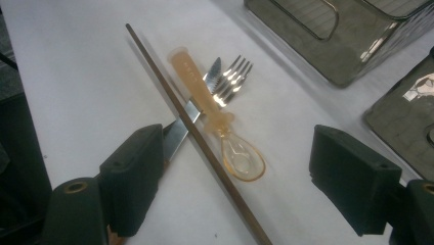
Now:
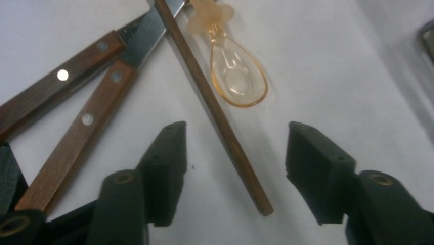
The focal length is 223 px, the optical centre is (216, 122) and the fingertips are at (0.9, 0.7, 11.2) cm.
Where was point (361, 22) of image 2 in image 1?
[322, 114]
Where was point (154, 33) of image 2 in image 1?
[180, 134]
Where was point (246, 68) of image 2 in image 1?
[247, 153]
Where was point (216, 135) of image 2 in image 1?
[231, 206]
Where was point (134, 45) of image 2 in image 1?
[166, 144]
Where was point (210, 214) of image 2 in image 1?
out of view
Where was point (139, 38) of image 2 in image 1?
[170, 139]
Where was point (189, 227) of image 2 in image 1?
out of view
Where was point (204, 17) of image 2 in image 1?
[214, 121]
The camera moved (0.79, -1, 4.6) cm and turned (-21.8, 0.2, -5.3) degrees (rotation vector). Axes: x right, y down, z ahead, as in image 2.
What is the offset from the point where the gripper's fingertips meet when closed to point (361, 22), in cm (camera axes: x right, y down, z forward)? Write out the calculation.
Match in image 1: (322, 114)
Lens distortion: small
Corrected for the turn = (322, 114) rotated by (21.8, -0.2, 5.3) degrees = (334, 35)
Disparity in x = 334 - 361 = -27 px
Pixels from centre = 334 - 216 = 118 px
Depth = (focal length · move right - pixels from centre · move ahead) / disparity = (223 · 0.79 - 118 · 4.6) / (-27) = (176.17 - 542.8) / (-27) = -366.63 / (-27) = 13.6 cm
Right of the camera = (x - centre x) · depth / focal length = (361 - 216) · 13.6 / 223 = 8.8 cm
Down from the camera = (y - centre y) · depth / focal length = (22 - 122) · 13.6 / 223 = -6.1 cm
From the fingertips = (right, down, depth) - fingertips = (8.8, -6.1, 13.6) - (0.9, 0.7, 11.2) = (7.9, -6.8, 2.4) cm
Between the fingers? no
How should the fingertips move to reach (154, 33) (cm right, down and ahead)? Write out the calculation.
Match in image 1: (180, 134)
Lens distortion: small
Corrected for the turn = (180, 134) rotated by (21.8, -0.2, 5.3) degrees = (180, 43)
Disparity in x = 180 - 154 = 26 px
Pixels from centre = 180 - 216 = -36 px
Depth = (focal length · move right - pixels from centre · move ahead) / disparity = (223 · 0.79 - (-36) · 4.6) / 26 = (176.17 - (-165.6)) / 26 = 341.77 / 26 = 13.1 cm
Right of the camera = (x - centre x) · depth / focal length = (154 - 216) · 13.1 / 223 = -3.6 cm
Down from the camera = (y - centre y) · depth / focal length = (33 - 122) · 13.1 / 223 = -5.2 cm
From the fingertips = (right, down, depth) - fingertips = (-3.6, -5.2, 13.1) - (0.9, 0.7, 11.2) = (-4.5, -5.9, 1.9) cm
Between the fingers? no
